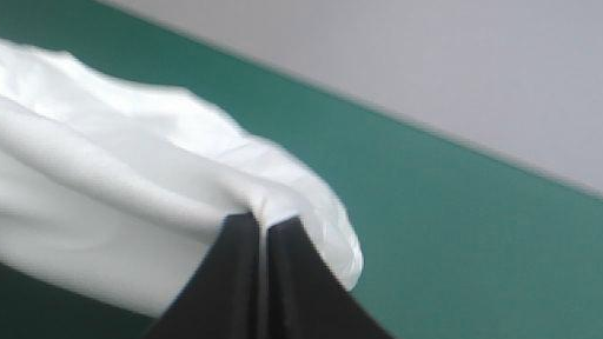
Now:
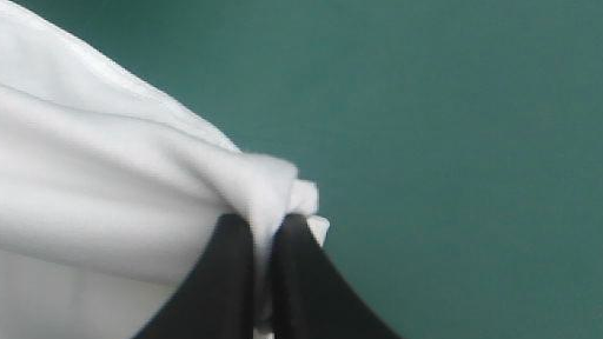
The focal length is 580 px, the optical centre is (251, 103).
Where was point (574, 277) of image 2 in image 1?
out of view
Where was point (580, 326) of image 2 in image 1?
out of view
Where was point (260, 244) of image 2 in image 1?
moved
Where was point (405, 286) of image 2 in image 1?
out of view
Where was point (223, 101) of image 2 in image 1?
out of view
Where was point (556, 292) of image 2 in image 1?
out of view
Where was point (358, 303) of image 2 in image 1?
on the gripper
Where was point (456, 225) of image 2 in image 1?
out of view
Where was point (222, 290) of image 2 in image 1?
on the gripper
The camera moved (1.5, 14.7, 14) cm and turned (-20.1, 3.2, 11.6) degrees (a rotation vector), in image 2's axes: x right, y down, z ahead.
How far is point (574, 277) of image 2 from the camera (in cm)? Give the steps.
In image 1: out of view, so can't triangulate
Depth ≈ 23.4 cm
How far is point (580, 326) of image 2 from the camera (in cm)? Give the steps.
In image 1: out of view, so can't triangulate
Depth ≈ 22.9 cm
